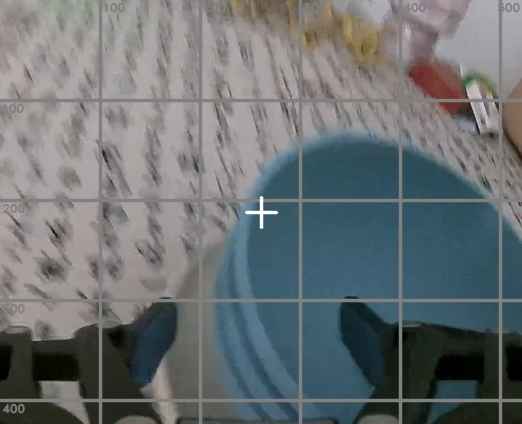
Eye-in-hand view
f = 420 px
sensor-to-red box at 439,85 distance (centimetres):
66.0
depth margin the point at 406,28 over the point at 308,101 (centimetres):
15.8
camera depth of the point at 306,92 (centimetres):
51.9
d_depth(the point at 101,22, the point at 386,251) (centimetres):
28.4
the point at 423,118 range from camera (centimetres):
59.9
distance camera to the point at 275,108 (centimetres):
46.6
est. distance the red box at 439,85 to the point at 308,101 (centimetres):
31.1
